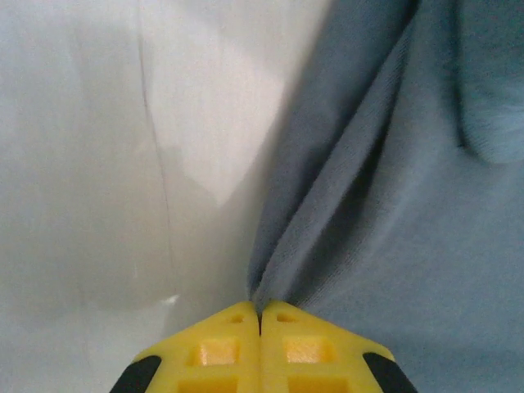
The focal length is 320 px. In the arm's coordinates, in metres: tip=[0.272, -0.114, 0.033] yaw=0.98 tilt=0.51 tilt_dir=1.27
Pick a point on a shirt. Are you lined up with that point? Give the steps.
Shirt: at (393, 213)
Where the gripper would land: (236, 291)
Offset right in the image ~ 0.043 m
Offset up in the image ~ 0.027 m
Image right, in the arm's axes = (cos(yaw), sin(yaw)) = (cos(0.98), sin(0.98)) = (0.557, 0.830)
Image up, in the arm's axes = (-sin(yaw), cos(yaw)) = (-0.830, 0.557)
Move = offset right * image right + offset up * image up = 0.043 * (0.557, 0.830) + 0.027 * (-0.830, 0.557) = (0.002, 0.051) m
New position = tip + move = (0.272, -0.114) + (0.002, 0.051) = (0.274, -0.063) m
Length of the move = sqrt(0.002**2 + 0.051**2) = 0.051 m
Lined up (within 0.02 m)? 0.051 >= 0.02, so no
